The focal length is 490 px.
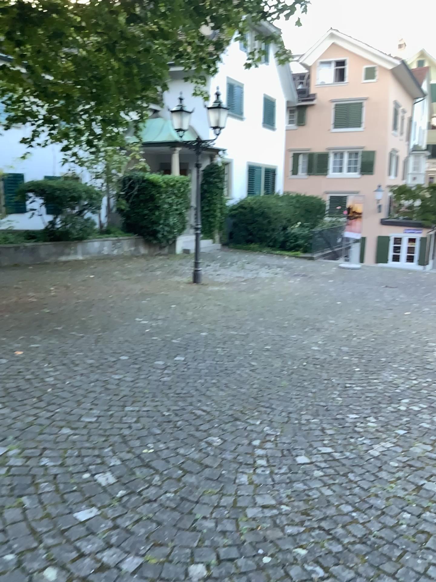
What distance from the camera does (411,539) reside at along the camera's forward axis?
2.14 m

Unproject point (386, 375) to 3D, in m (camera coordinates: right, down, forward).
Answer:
(1.59, 0.85, 4.57)

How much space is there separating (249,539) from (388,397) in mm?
2255

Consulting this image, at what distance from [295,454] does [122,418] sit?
1168 millimetres

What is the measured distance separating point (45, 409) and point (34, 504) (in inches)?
45.3

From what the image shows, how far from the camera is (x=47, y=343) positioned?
193 inches

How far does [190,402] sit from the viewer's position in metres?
3.66

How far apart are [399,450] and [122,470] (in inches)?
66.3

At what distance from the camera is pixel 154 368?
442 cm

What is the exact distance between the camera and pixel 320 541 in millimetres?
2086

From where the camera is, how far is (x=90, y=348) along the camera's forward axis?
4.86 metres

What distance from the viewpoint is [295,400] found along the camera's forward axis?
12.6ft

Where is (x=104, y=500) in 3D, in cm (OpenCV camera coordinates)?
(-54, 102, 231)

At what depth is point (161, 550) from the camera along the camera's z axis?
1999mm

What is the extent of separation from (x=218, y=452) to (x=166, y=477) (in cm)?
42

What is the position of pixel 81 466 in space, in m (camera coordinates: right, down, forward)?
(-0.72, 0.97, 2.60)

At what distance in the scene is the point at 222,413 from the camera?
11.4 feet
